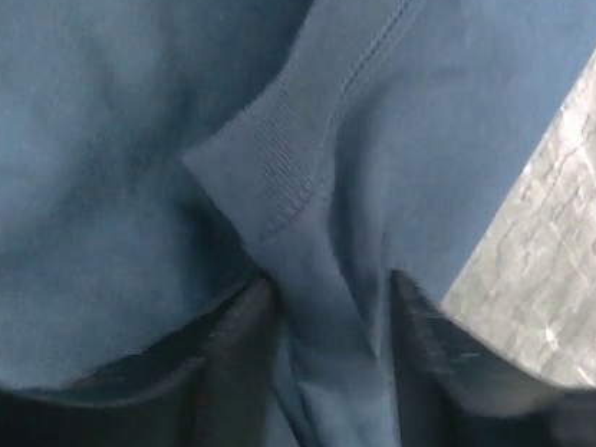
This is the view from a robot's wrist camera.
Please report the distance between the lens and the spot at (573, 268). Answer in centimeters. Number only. 18.3
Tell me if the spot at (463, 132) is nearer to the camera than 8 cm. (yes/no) no
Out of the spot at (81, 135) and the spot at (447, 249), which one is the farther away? spot at (447, 249)
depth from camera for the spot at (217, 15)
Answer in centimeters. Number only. 12.2
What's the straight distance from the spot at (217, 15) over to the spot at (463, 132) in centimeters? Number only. 7.1
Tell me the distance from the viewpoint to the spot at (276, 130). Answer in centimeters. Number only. 12.2
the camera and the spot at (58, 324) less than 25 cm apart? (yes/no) yes
